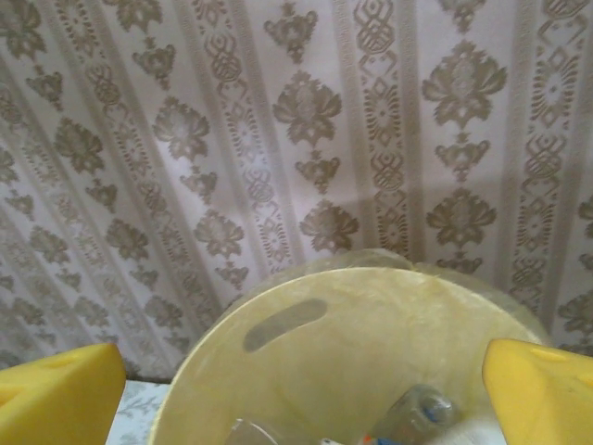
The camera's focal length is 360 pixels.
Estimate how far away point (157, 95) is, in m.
0.376
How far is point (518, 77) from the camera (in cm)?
30.2
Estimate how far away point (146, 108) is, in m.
0.386
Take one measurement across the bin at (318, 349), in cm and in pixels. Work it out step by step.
Physical size ≈ 26.0 cm
Edge pixels: (168, 393), (520, 306)
Size in pixels = sqrt((520 - 168)^2 + (393 - 306)^2) = 363 px
